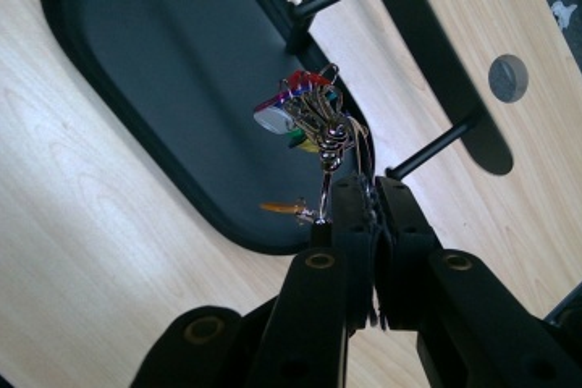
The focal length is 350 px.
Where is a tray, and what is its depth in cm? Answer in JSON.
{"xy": [159, 80], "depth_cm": 27.8}
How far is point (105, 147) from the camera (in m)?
0.276
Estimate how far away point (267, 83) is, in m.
0.300
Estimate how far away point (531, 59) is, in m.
0.369
